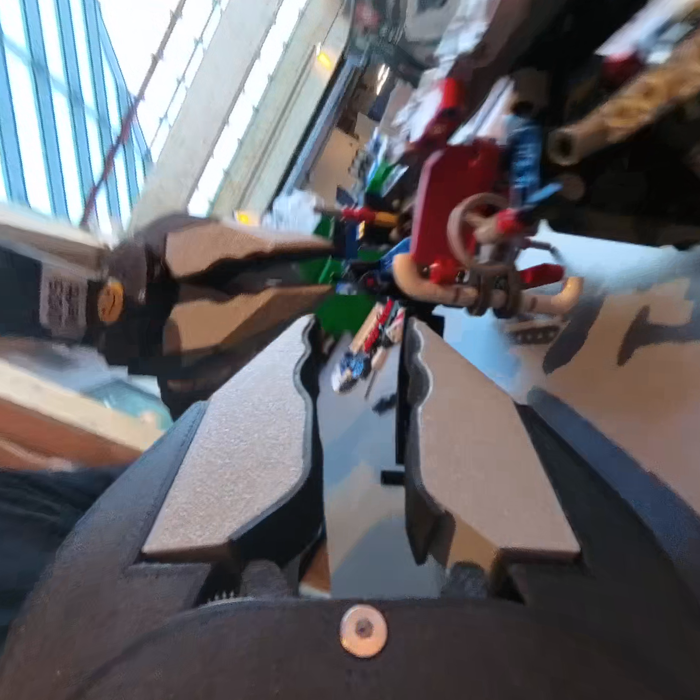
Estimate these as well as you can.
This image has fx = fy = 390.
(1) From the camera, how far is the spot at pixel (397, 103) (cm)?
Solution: Approx. 309.2 cm.
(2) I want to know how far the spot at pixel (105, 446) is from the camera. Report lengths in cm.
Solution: Approx. 96.7 cm.
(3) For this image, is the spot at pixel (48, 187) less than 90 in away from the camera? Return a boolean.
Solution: False
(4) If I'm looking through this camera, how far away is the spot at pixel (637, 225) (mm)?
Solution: Approx. 97 mm.
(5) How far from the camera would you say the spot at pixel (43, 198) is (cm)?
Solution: Approx. 483.6 cm.
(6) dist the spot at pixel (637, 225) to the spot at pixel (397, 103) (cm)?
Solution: Approx. 354.1 cm.
